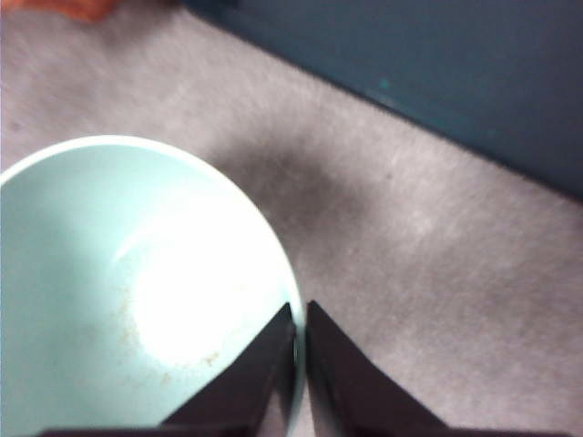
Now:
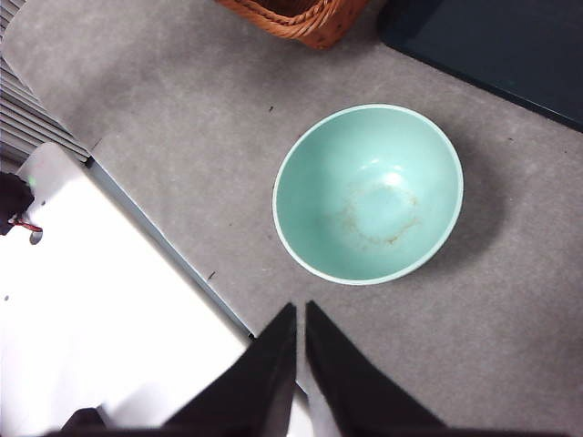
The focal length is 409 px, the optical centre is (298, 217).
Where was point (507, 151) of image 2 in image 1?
[387, 198]
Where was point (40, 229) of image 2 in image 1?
out of view
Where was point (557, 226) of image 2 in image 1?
[469, 322]
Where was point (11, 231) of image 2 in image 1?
out of view
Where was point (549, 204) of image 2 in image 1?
[454, 285]
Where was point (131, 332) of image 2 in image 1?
out of view
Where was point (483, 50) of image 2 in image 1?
[338, 25]
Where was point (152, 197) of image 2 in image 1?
out of view
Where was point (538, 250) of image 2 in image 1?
[445, 365]
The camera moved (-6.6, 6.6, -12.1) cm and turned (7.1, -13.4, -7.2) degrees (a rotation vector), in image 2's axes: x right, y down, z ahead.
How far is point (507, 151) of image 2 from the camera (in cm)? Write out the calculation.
In image 1: (387, 198)
Lens distortion: small
Without the rotation = (387, 198) rotated by (-7.1, 13.4, 7.2) degrees = (494, 268)
Disparity in y = 268 − 151 = 117 px
Pixels from centre = 268 − 217 = 51 px
Depth = (focal length × move down − pixels from centre × move ahead) ÷ disparity = (409 × 6.6 − 51 × (-12.1)) ÷ 117 = (2699.4 − (-617.1)) ÷ 117 = 3316.5 ÷ 117 = 28.3 cm
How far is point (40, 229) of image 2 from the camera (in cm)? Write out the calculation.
In image 1: out of view, so can't triangulate
Depth by eye ≈ 43.6 cm
